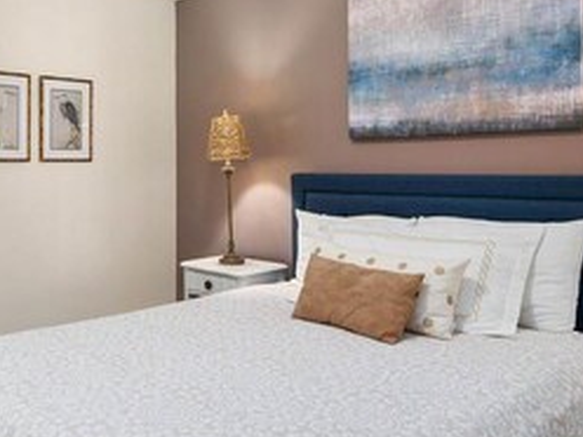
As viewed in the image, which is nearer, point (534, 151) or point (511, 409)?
point (511, 409)

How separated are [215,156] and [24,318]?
4.88 feet

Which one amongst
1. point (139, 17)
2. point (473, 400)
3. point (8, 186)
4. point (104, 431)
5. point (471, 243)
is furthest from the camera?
point (139, 17)

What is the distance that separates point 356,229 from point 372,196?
365 millimetres

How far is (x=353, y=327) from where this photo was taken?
2644 mm

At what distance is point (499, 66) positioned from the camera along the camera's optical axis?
10.4 feet

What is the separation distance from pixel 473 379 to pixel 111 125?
280 centimetres

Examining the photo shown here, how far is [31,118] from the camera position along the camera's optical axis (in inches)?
144

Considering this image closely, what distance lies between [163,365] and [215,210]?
2.38m

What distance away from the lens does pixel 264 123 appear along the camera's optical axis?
161 inches

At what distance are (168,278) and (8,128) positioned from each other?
161cm

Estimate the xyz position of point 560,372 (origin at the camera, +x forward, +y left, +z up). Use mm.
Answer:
(2332, -781, -451)

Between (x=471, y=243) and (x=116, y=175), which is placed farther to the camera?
(x=116, y=175)

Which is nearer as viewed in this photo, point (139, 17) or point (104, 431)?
point (104, 431)

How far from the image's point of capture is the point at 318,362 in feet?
7.35

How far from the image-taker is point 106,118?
4.11 m

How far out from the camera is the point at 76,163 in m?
3.95

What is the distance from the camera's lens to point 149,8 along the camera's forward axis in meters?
4.33

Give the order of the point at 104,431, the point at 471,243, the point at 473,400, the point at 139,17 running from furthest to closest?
the point at 139,17 > the point at 471,243 > the point at 473,400 > the point at 104,431

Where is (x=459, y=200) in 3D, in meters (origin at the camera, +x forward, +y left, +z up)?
(3.26, -0.72, 0.10)

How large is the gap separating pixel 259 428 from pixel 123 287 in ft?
9.25

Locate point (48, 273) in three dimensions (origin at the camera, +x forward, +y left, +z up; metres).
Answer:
(3.84, 1.48, -0.34)

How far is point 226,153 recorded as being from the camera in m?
3.90
